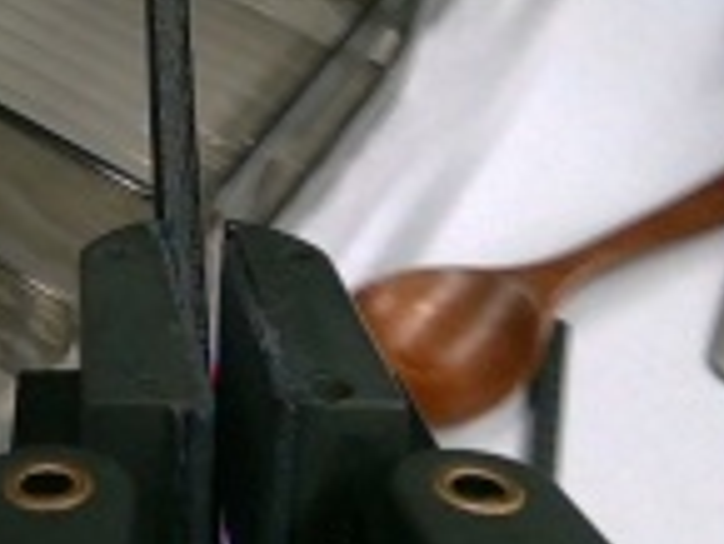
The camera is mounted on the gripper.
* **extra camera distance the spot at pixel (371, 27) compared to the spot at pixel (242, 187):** 3.8 centimeters
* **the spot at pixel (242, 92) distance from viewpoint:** 31.9 centimeters
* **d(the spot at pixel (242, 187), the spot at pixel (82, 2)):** 15.3 centimeters
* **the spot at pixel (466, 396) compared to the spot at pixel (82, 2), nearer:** the spot at pixel (466, 396)
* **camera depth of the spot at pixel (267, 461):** 7.9 centimeters
